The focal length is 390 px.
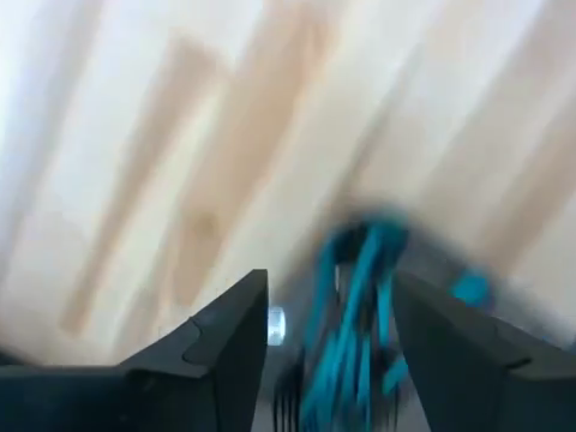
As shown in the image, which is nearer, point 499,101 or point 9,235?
point 499,101

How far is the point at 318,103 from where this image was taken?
0.771 feet

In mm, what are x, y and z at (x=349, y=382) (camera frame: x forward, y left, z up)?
(264, -42, -114)

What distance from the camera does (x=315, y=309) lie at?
26.9 cm

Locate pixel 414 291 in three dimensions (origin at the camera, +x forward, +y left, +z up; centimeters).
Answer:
(9.0, -3.0, -1.8)

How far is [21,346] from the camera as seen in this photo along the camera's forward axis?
314 millimetres

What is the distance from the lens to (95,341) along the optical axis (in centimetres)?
30.3

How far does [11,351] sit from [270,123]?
282mm

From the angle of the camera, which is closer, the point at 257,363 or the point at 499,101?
the point at 257,363

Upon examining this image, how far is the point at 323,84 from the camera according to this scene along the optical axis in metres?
0.232

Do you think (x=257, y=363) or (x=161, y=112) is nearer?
(x=257, y=363)

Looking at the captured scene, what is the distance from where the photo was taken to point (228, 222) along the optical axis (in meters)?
0.263

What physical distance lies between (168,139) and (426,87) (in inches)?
6.40

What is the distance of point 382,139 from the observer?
0.772ft

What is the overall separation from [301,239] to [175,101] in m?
0.119

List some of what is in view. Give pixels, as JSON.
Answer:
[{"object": "blurred teal handles", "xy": [349, 317]}]

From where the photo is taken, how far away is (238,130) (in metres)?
0.246

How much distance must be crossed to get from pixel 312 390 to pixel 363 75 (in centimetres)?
21.8
